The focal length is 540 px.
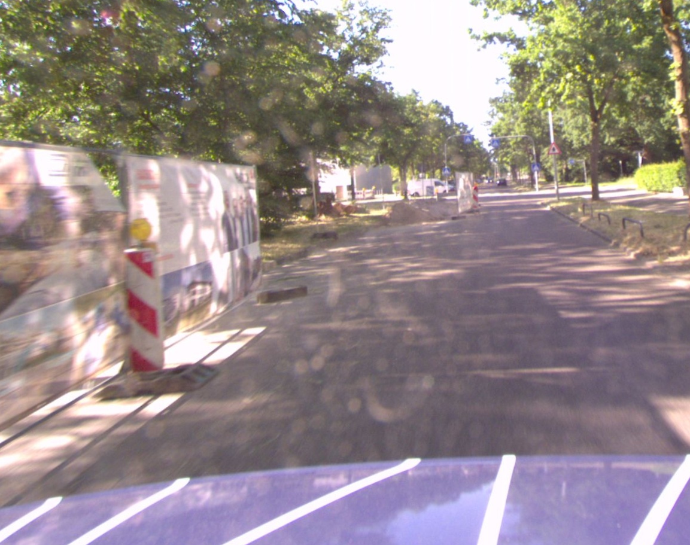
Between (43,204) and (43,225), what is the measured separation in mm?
151

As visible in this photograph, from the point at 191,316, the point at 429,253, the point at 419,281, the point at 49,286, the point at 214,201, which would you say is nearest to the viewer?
the point at 49,286

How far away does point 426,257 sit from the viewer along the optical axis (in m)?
12.4

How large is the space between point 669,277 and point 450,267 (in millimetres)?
4167

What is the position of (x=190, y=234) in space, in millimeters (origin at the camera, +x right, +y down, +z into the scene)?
(-1478, -433, 6398)

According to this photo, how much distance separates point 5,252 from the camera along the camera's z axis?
404 cm

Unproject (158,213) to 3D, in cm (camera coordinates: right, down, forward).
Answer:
(-163, -60, 584)

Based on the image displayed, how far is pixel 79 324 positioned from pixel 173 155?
46.1 ft

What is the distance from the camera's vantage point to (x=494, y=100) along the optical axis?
242ft

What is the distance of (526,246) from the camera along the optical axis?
1271 cm

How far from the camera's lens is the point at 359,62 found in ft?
78.1

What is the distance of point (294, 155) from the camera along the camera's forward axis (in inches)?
800

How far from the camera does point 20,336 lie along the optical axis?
4257mm

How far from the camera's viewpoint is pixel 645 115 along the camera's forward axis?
156 ft

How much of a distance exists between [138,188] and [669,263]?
783 centimetres

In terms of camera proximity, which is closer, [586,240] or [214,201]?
[214,201]

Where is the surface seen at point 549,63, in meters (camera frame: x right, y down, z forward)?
(6.55, -6.73, 16.07)

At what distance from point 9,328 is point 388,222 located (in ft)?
61.7

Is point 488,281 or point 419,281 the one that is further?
point 419,281

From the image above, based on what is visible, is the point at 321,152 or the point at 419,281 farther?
the point at 321,152

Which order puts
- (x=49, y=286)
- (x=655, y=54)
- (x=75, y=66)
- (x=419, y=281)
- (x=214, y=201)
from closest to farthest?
(x=49, y=286) < (x=214, y=201) < (x=419, y=281) < (x=75, y=66) < (x=655, y=54)

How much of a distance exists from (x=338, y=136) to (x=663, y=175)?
55.9 ft

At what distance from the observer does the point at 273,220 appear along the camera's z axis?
1938 cm
